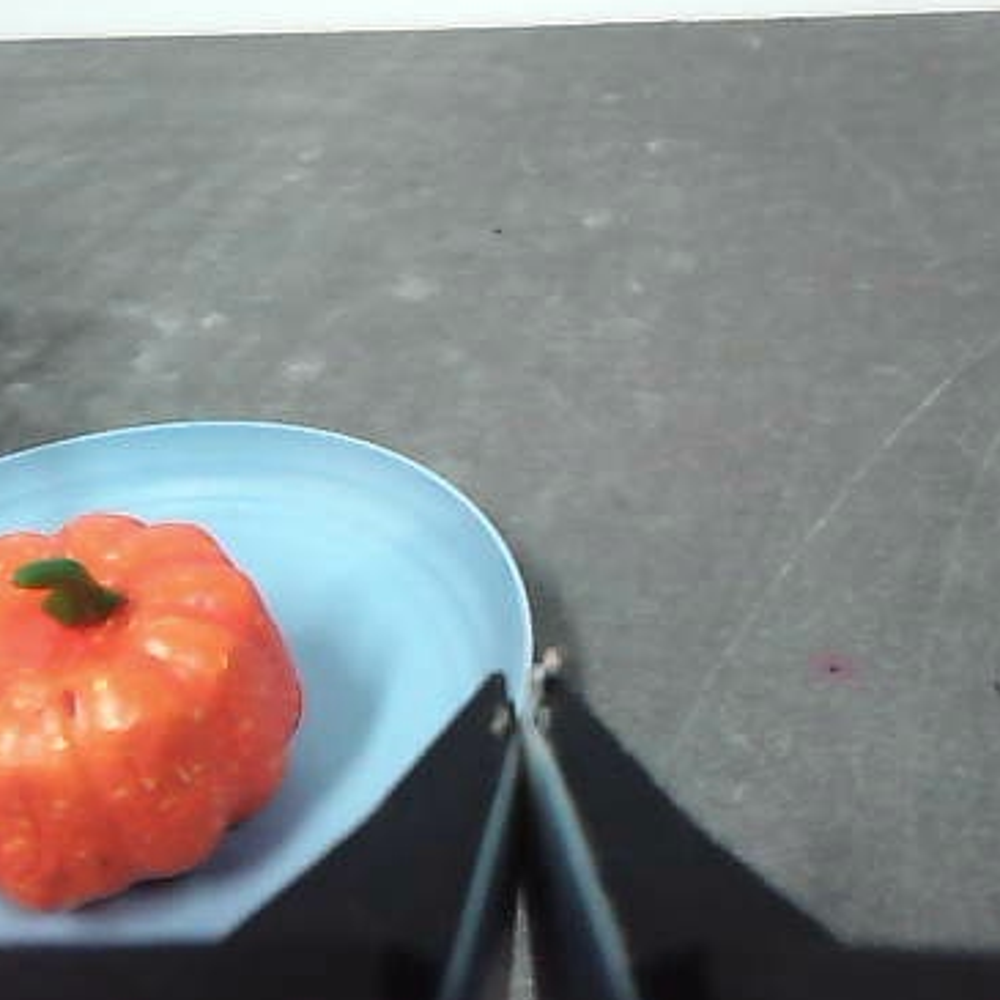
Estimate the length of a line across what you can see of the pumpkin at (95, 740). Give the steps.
Actual span ≈ 7.5 cm
Edges: (27, 536), (141, 879)
Apparent span = √((141 - 27)² + (879 - 536)²) = 361 px
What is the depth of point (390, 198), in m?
0.542
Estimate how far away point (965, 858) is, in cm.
24.7
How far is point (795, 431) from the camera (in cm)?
37.1
